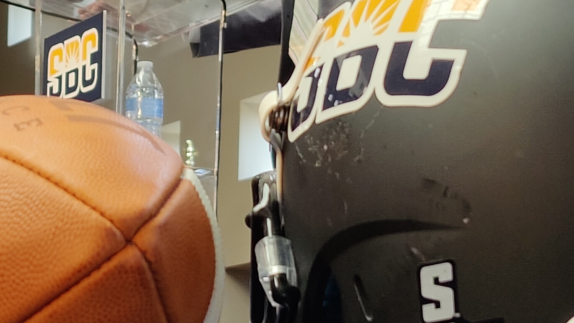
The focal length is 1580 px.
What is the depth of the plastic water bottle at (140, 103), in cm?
276.6
